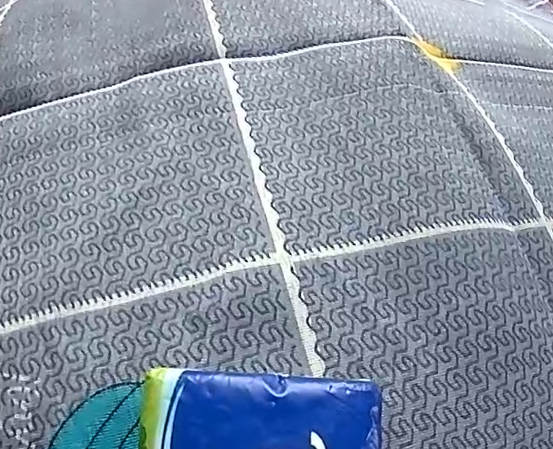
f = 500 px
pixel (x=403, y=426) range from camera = 13 centimeters
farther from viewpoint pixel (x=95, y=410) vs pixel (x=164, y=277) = pixel (x=164, y=277)
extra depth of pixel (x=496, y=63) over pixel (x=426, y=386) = 12 centimeters
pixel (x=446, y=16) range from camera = 27 centimeters
